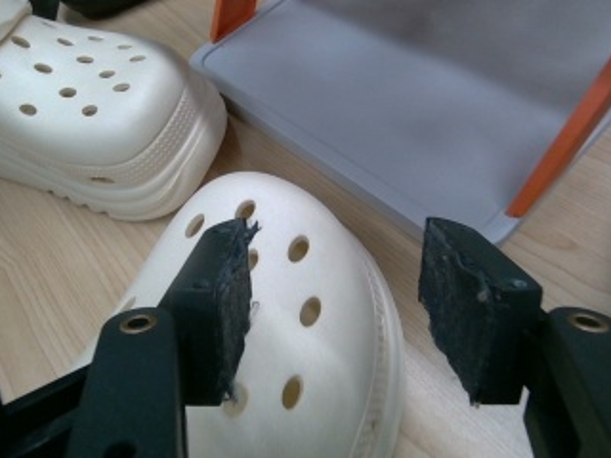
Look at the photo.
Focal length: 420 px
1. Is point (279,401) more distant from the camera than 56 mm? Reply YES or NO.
YES.
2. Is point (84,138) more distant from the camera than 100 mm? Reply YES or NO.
YES.
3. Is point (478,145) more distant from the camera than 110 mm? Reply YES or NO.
YES.
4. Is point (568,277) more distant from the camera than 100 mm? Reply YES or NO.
YES.
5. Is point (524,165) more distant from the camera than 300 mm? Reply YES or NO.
NO.
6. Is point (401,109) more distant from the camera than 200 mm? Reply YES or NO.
YES.
